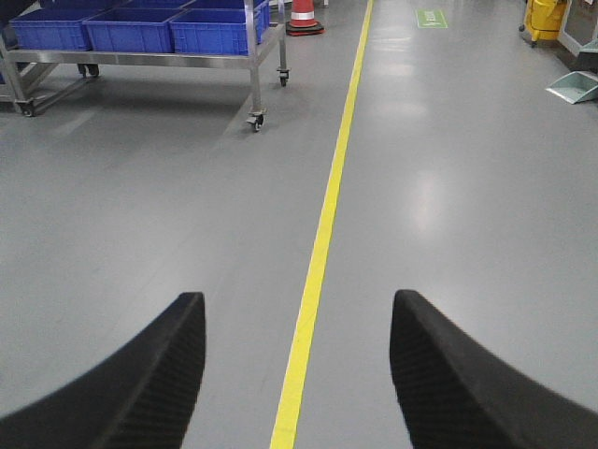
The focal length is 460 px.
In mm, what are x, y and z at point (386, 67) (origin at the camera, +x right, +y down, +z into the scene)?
(621, -1025, 3348)

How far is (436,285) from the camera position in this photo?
5.053 ft

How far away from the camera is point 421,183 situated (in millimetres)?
2062

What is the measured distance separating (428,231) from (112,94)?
227.7cm

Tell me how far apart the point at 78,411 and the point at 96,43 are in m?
2.830

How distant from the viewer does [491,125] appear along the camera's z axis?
2522mm

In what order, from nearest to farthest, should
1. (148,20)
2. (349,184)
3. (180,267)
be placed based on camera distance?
(180,267) < (349,184) < (148,20)

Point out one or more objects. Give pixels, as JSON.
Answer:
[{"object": "orange cone", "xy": [304, 17]}]

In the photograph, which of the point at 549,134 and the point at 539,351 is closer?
the point at 539,351

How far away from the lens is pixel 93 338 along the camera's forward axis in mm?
1404

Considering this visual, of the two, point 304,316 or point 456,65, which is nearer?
point 304,316

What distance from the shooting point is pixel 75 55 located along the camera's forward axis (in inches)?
98.50

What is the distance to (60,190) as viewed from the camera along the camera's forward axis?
6.857ft

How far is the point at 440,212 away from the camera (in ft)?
6.149

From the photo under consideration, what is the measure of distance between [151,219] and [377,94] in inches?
66.96

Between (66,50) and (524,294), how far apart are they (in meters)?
2.482

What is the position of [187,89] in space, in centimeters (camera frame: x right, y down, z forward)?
(-74.6, -80.6, 310.0)

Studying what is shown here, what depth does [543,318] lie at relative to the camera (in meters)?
1.418
